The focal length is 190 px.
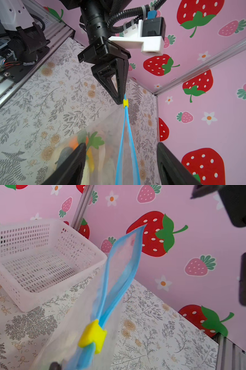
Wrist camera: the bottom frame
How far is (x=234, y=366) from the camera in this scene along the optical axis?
29.30 inches

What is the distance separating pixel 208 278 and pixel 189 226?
0.184m

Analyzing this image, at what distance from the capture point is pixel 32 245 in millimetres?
607

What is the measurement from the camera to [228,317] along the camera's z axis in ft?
2.701

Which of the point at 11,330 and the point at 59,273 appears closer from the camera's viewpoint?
the point at 11,330

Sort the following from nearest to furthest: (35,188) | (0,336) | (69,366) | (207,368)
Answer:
(69,366) → (0,336) → (35,188) → (207,368)

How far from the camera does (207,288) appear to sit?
820mm

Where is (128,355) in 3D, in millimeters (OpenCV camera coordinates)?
(5, 188, 534)

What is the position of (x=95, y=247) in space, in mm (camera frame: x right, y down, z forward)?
(-98, -97, 643)

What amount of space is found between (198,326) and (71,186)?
0.740 meters

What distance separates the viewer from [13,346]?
36.5 centimetres

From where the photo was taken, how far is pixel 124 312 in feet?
2.133

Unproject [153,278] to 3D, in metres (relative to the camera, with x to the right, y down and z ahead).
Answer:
(0.115, 0.002, 0.888)

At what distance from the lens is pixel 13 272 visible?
49.7 cm

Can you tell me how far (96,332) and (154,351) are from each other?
53.7 centimetres

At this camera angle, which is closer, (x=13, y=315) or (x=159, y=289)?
(x=13, y=315)

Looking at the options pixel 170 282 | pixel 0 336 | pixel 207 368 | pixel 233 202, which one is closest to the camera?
pixel 233 202

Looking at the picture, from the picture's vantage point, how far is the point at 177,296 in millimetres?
871

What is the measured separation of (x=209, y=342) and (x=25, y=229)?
2.351 feet

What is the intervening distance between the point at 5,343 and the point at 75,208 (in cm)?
69.1

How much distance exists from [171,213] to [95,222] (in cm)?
33.1

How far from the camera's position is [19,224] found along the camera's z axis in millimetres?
518

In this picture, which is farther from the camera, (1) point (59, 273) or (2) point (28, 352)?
(1) point (59, 273)
